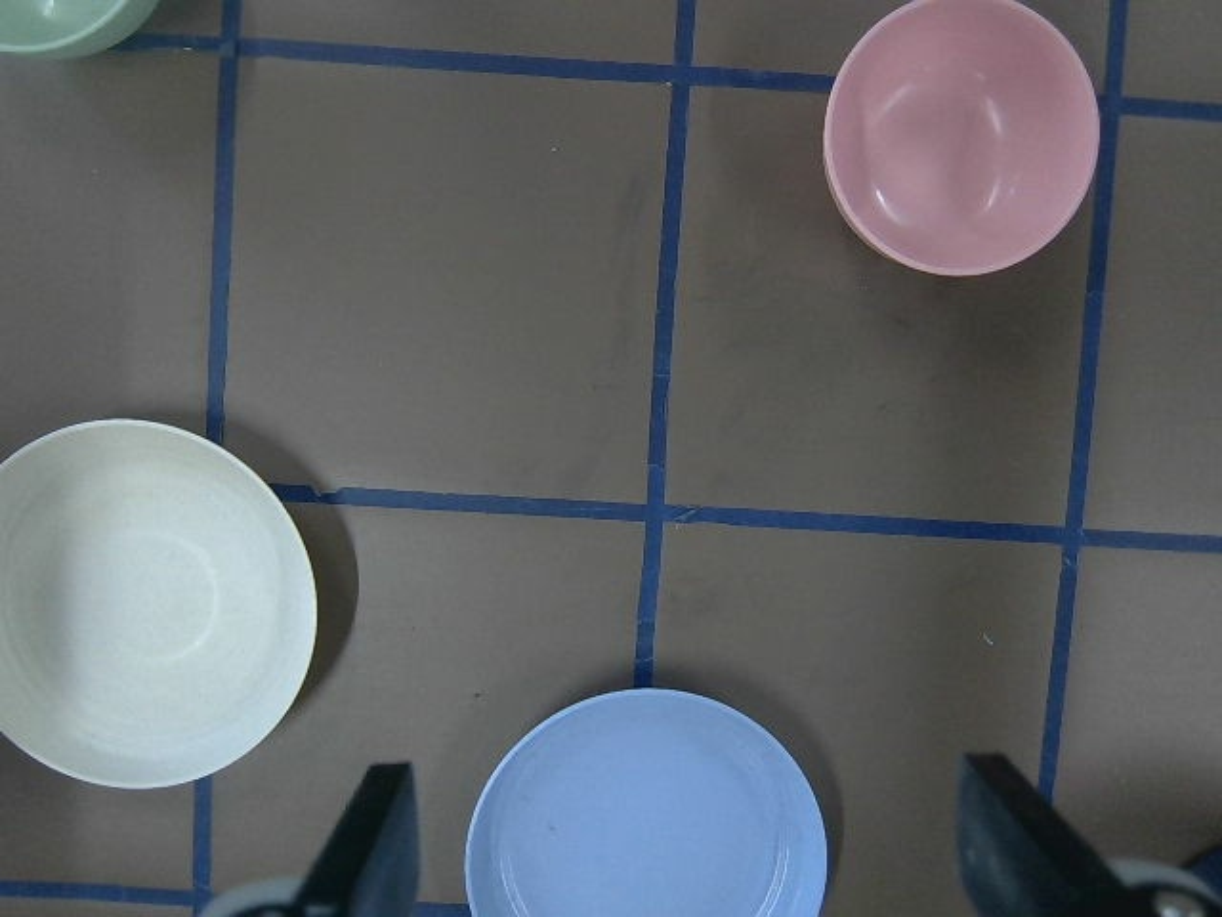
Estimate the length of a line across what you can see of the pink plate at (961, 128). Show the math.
True size ≈ 13.5 cm
Opposite edges: (823, 137), (1096, 137)
Size in pixels = 1096 - 823 = 273 px
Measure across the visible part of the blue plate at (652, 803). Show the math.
True size ≈ 18.7 cm
Opposite edges: (478, 803), (816, 803)
Size in pixels = 816 - 478 = 338 px
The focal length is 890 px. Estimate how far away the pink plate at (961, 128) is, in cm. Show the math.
Depth = focal length × true size / size in pixels = 890 × 13.5 / 273 = 44.0 cm
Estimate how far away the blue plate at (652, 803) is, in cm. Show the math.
Depth = focal length × true size / size in pixels = 890 × 18.7 / 338 = 49.2 cm
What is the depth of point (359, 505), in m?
0.497
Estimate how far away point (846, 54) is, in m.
0.485
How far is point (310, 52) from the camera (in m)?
0.480
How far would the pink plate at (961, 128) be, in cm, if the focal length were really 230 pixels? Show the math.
Depth = focal length × true size / size in pixels = 230 × 13.5 / 273 = 11.4 cm
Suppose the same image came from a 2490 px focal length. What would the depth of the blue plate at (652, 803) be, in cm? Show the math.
Depth = focal length × true size / size in pixels = 2490 × 18.7 / 338 = 137.8 cm
